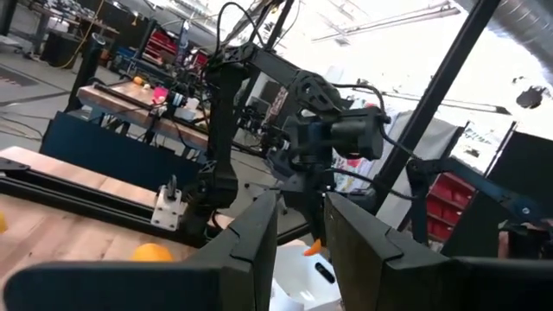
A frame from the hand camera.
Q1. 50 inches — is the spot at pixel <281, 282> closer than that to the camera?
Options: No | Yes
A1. Yes

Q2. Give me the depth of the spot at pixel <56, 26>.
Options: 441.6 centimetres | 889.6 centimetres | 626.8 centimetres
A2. 441.6 centimetres

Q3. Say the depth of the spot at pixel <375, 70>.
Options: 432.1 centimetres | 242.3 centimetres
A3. 432.1 centimetres

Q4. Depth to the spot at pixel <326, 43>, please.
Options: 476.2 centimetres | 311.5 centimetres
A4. 476.2 centimetres

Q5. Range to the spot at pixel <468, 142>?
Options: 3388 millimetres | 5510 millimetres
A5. 3388 millimetres

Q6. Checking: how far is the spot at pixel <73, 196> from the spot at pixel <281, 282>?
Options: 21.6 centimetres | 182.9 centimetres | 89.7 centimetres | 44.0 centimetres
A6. 44.0 centimetres

